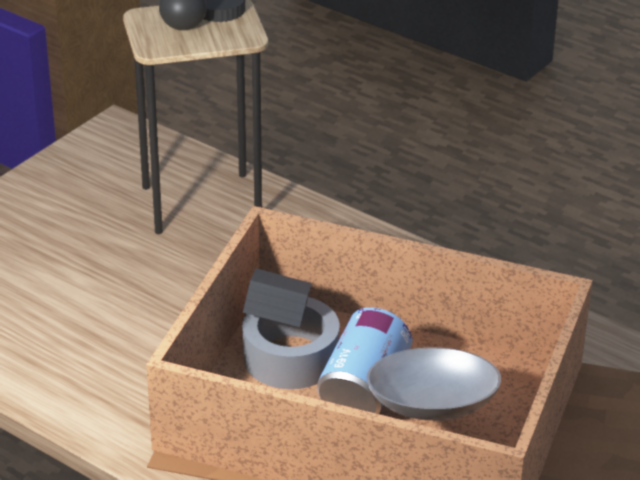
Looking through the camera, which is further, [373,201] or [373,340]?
[373,201]

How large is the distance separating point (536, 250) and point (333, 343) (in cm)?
137.2

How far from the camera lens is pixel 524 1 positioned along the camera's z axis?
3.675m

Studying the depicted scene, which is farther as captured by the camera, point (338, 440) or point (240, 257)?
point (240, 257)

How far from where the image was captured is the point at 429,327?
2.072 metres

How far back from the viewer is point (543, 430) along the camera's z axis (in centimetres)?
184.1

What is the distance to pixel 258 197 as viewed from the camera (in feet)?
7.338

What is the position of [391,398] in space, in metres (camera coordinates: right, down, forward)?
(0.076, 0.168, 1.897)

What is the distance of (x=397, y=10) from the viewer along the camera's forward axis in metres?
3.897

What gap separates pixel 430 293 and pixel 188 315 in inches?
11.70

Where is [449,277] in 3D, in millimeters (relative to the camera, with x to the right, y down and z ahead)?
(146, 42, 2020)

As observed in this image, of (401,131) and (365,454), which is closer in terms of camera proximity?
(365,454)

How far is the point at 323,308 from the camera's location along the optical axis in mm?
2034

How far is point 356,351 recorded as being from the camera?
75.91 inches

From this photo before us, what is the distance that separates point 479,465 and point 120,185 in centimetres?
75.0

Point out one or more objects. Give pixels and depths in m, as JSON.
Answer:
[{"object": "block", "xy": [277, 297], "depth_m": 1.990}]

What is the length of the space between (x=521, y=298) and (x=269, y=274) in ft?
0.930

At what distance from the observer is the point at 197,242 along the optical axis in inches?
87.43
